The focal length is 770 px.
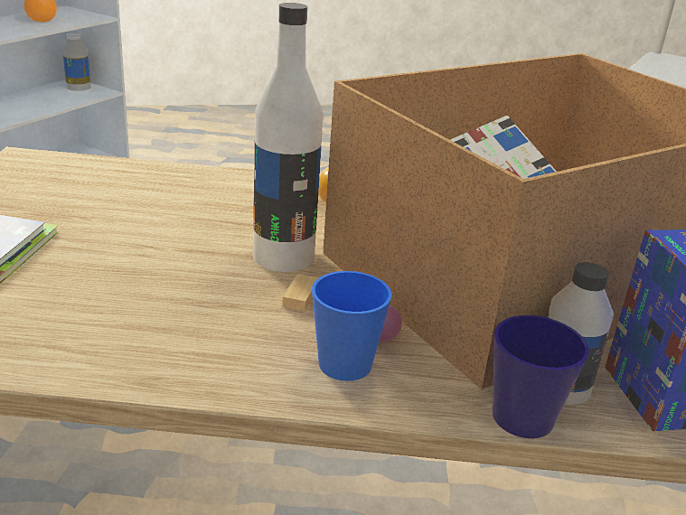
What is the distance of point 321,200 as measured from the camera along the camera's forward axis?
1.098m

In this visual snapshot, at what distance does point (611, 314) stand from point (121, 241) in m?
0.581

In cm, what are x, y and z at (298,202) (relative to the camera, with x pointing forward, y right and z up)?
(87.5, -5.1, 6.2)

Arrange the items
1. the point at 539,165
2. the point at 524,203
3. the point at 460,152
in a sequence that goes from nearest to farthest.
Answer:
1. the point at 524,203
2. the point at 460,152
3. the point at 539,165

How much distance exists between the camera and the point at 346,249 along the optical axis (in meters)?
0.911

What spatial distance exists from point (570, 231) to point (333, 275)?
0.747 feet

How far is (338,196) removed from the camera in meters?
0.901

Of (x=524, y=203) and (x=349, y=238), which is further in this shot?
(x=349, y=238)

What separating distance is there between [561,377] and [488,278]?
112mm

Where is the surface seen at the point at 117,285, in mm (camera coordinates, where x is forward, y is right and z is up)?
(863, -253, -32)

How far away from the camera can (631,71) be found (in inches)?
38.86

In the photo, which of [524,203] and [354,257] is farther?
[354,257]

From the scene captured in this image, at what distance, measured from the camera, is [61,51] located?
1792 mm

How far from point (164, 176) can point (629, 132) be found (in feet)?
2.143

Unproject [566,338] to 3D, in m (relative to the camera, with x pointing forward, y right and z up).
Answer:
(0.697, 0.203, -0.073)

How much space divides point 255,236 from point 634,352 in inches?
17.30

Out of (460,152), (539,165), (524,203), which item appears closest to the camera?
(524,203)

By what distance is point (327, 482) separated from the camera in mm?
1451

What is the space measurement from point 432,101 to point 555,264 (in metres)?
0.310

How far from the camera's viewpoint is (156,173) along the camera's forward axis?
44.89 inches

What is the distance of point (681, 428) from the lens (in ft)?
2.346

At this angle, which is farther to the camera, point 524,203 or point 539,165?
point 539,165

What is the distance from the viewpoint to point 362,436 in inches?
27.28
